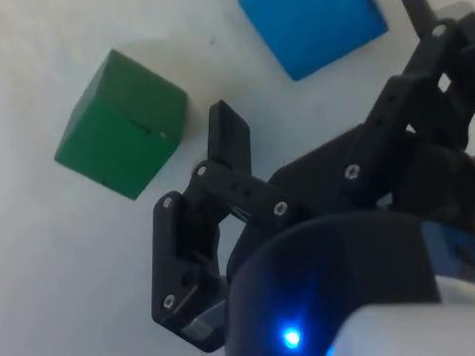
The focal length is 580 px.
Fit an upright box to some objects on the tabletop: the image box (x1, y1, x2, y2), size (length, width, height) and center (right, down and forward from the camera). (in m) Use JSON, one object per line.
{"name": "green cube", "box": [55, 50, 187, 199], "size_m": [0.052, 0.048, 0.051], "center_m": [-0.062, -0.032, 0.313]}

